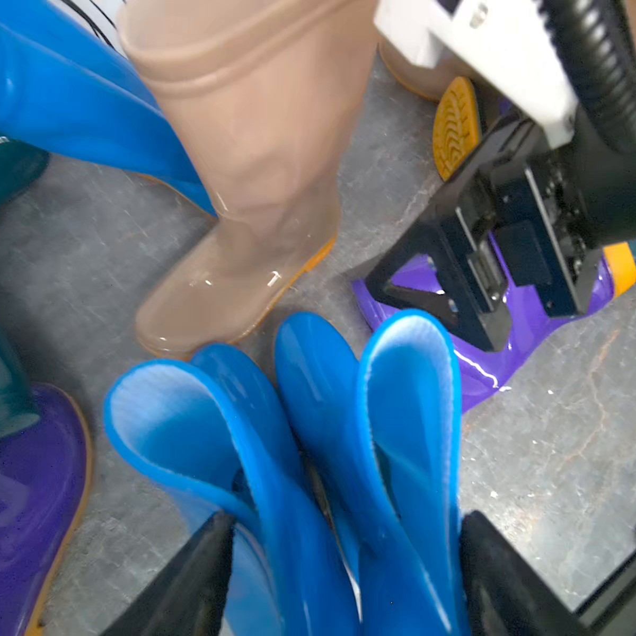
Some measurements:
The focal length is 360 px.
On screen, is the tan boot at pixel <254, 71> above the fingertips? Yes.
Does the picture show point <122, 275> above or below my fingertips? Above.
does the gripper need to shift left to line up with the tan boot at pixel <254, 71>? Yes.
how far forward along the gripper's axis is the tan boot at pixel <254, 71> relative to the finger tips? Roughly 14.0 centimetres.
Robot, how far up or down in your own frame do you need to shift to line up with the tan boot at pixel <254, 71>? Up: 11.1 centimetres.
